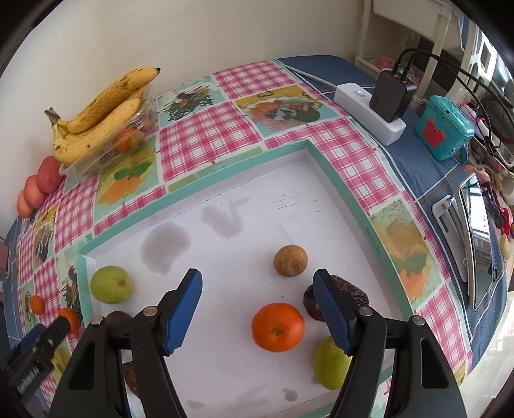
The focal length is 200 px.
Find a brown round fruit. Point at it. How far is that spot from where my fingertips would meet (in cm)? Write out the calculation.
Where the fingertips would meet: at (257, 275), depth ≈ 12.9 cm
Brown round fruit: at (289, 261), depth ≈ 14.8 cm
Forward = object depth − fingertip depth = 14.8 − 12.9 = 1.9 cm
Right of the fingertips ≈ 2.5 cm
Down from the fingertips ≈ -0.5 cm
Distance = √(forward² + right² + down²) = √(1.9² + 2.5² + (-0.5)²) = 3.2 cm
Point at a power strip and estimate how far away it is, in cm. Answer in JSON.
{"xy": [352, 97], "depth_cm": 21.7}
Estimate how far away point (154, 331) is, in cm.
6.2
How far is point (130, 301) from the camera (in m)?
0.162
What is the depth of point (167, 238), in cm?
18.4
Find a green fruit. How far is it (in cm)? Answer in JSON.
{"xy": [111, 283], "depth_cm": 13.8}
